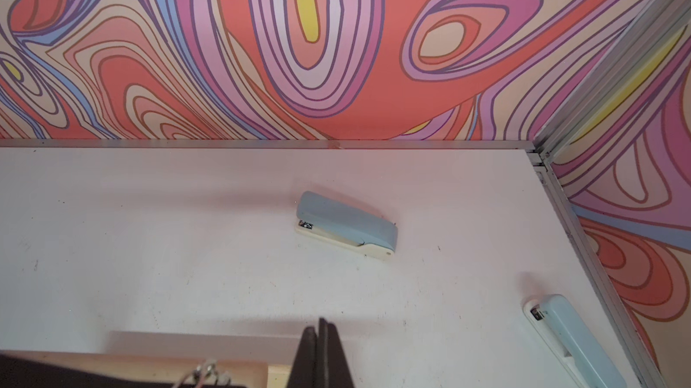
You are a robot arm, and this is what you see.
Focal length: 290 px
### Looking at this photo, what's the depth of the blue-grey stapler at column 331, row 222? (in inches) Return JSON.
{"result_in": 15.8}

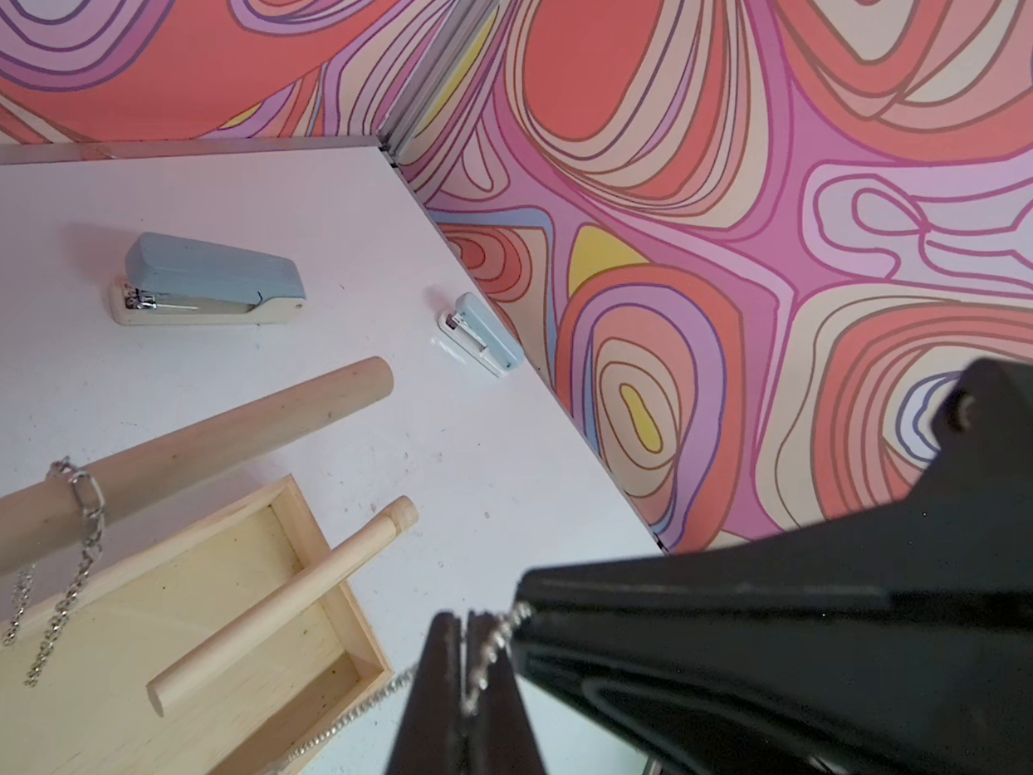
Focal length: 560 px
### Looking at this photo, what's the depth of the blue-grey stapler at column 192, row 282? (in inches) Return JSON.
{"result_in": 17.0}

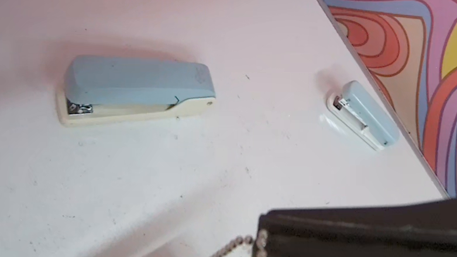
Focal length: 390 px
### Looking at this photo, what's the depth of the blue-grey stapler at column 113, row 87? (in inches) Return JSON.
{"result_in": 13.7}

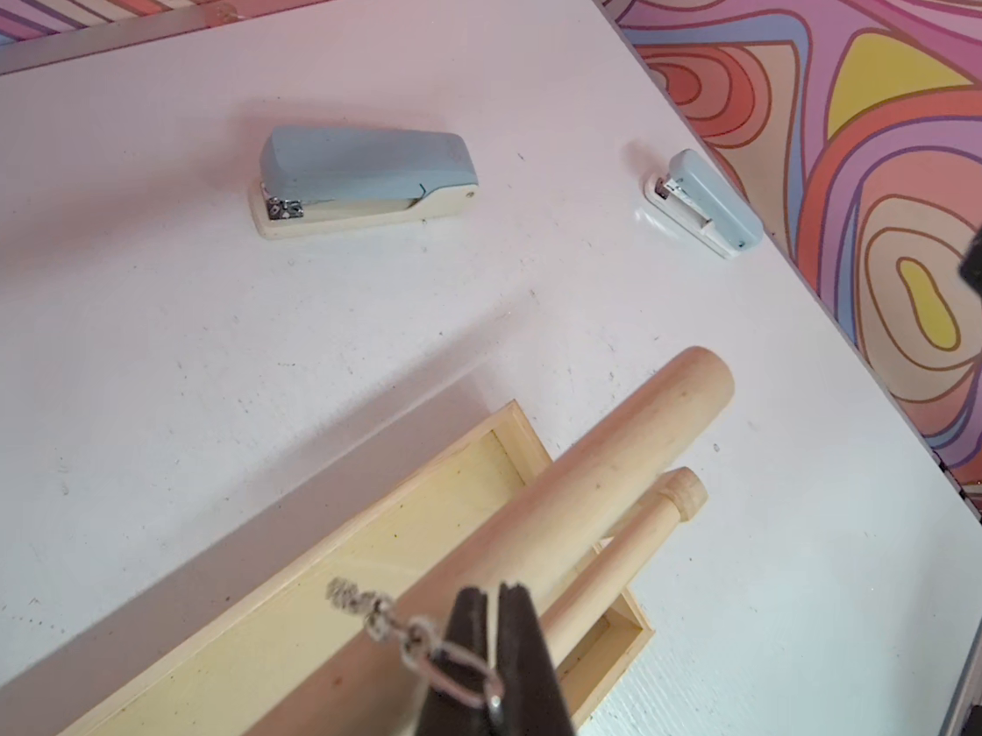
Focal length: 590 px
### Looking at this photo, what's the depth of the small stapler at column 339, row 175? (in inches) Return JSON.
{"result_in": 13.9}

